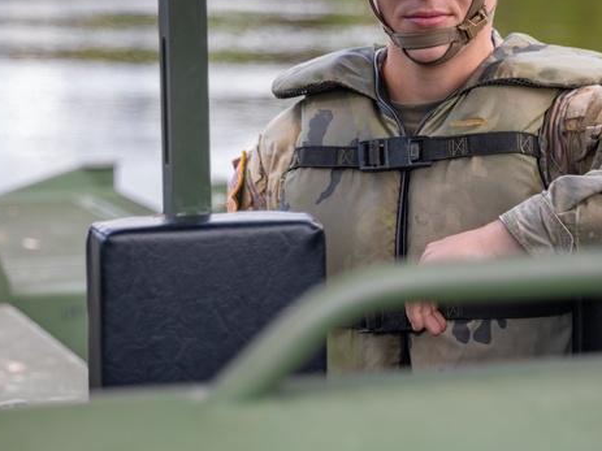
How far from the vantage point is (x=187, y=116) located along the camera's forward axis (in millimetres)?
1958

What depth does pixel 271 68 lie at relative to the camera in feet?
54.0

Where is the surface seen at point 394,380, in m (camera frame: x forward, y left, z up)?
(1.15, -0.07, -0.11)

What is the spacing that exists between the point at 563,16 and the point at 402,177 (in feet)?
59.7

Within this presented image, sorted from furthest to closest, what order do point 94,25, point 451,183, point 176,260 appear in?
point 94,25 → point 451,183 → point 176,260

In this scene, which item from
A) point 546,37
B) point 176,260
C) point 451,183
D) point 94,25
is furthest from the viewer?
point 94,25

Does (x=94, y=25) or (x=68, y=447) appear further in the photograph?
(x=94, y=25)

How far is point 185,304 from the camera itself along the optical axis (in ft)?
6.51

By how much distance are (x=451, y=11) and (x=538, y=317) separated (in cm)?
47

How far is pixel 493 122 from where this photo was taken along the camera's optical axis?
2.37 metres

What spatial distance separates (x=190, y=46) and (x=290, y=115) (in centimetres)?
65

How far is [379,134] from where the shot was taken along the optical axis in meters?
2.43

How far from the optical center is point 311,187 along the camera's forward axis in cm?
242

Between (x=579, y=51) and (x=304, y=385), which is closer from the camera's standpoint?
(x=304, y=385)

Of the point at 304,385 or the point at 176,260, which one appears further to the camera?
the point at 176,260

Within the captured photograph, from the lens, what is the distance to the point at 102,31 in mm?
20238

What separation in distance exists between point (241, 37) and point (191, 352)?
684 inches

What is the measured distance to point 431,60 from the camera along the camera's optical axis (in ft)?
7.92

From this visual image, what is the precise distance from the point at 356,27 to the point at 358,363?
682 inches

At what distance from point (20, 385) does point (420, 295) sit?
359 centimetres

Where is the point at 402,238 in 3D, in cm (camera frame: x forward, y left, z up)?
(233, -15, -2)

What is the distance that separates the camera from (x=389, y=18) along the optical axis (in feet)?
7.85

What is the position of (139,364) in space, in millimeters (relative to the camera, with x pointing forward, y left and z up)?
(1988, 198, -171)
